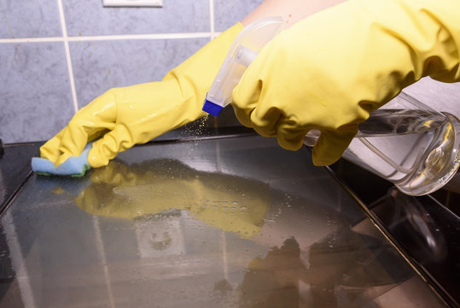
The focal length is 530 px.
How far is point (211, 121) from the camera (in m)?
0.784
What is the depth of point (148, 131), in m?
0.663
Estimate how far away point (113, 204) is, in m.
0.570
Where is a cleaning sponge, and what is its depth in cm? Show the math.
Pixel: (65, 167)
Opposite edges: (32, 168), (88, 162)
Span in pixels = √((88 − 32)² + (168 − 162)²) = 56 px
Physical span ≈ 6.8 cm
Depth = focal length × physical span ÷ span in pixels = 530 × 6.8 ÷ 56 = 64.4 cm
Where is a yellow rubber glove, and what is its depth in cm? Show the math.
Pixel: (141, 109)
Opposite edges: (50, 160), (241, 28)
Span in pixels = √((241 − 50)² + (160 − 28)²) = 232 px
Physical span ≈ 28.8 cm
Depth = focal length × physical span ÷ span in pixels = 530 × 28.8 ÷ 232 = 65.8 cm
